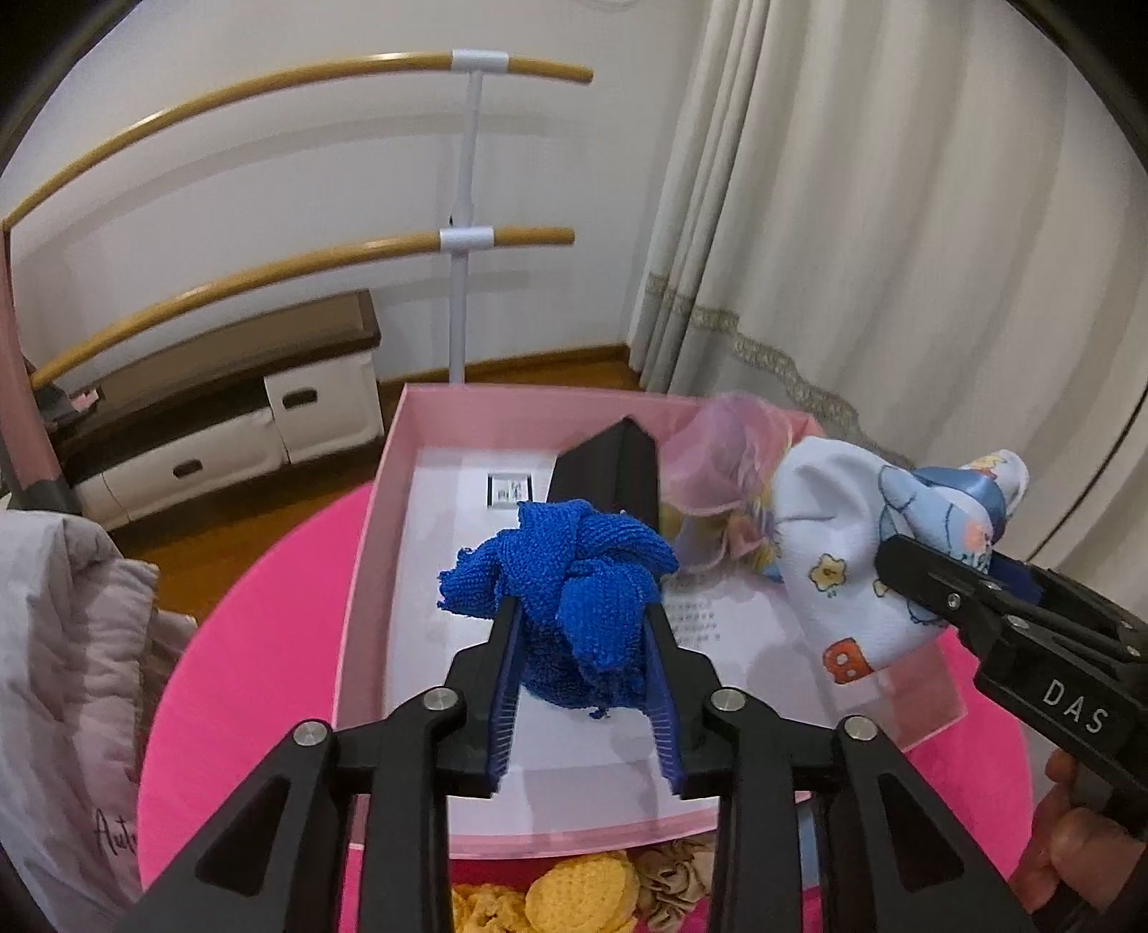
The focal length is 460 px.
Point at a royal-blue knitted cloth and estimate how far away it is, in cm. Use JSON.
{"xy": [583, 571], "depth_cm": 12.2}
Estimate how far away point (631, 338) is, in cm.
178.8
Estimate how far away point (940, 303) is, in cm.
71.0
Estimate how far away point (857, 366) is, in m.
0.993
